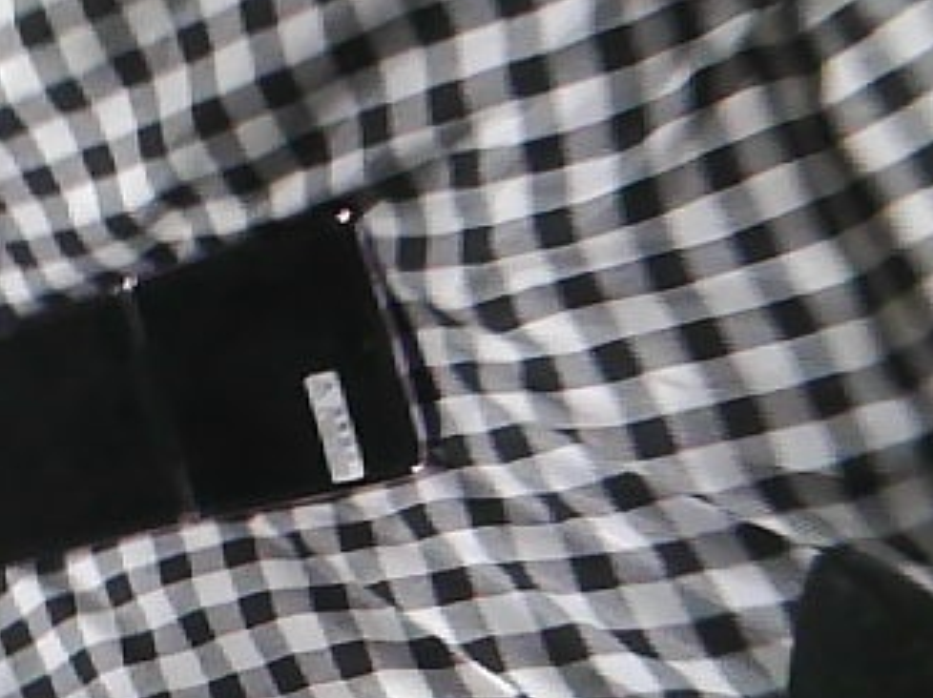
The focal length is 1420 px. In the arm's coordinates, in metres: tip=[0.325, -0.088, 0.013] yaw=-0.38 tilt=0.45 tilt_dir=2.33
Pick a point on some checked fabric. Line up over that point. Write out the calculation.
Checked fabric: at (748, 27)
Where the gripper would land: (699, 298)
Gap right in the picture ≈ 0.001 m
Gap up in the picture ≈ 0.057 m
Picture right, in the arm's axes = (cos(yaw), sin(yaw)) = (cos(-0.38), sin(-0.38)) = (0.929, -0.371)
Picture up, in the arm's axes = (-sin(yaw), cos(yaw)) = (0.371, 0.929)
Move = gap right * picture right + gap up * picture up = 0.001 * (0.929, -0.371) + 0.057 * (0.371, 0.929) = (0.022, 0.053) m
New position = tip + move = (0.325, -0.088) + (0.022, 0.053) = (0.347, -0.035) m
Length of the move = sqrt(0.022^2 + 0.053^2) = 0.057 m
Lined up before moving (within 0.02 m)? 0.057 >= 0.02, so no
